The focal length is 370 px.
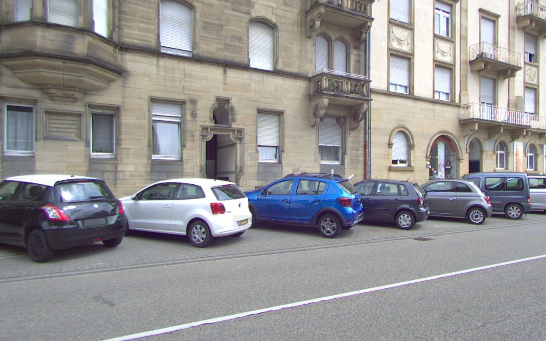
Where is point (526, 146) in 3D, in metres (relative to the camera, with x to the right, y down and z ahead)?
(18.25, -1.66, 25.95)

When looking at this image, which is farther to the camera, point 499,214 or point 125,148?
point 499,214

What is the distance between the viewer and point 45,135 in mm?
12199

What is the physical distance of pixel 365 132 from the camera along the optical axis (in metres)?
18.2

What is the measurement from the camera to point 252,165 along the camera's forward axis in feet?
50.7

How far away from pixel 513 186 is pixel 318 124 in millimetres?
8307

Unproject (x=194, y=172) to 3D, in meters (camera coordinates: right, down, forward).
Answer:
(-2.93, 0.07, 14.32)

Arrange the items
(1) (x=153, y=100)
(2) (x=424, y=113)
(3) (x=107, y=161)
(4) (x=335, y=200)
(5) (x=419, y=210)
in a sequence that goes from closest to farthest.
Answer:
(4) (x=335, y=200), (5) (x=419, y=210), (3) (x=107, y=161), (1) (x=153, y=100), (2) (x=424, y=113)

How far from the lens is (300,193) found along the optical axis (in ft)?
33.4

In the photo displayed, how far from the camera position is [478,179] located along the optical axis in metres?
14.7

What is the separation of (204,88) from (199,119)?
3.93 feet

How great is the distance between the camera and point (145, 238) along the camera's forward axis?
29.7ft

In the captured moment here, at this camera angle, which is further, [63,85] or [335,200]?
[63,85]

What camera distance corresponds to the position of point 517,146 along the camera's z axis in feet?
81.0

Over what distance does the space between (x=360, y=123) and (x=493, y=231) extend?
8.78 meters

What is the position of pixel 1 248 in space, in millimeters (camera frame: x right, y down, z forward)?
(-5441, 1507, 7793)

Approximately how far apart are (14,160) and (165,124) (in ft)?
16.0

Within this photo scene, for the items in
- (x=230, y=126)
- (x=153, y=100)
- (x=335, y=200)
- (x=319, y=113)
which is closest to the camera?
(x=335, y=200)

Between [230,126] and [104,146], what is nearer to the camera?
[104,146]

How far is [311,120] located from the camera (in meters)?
16.5

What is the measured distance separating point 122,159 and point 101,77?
2.66m

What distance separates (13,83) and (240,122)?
7389mm

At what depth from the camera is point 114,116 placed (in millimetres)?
13118
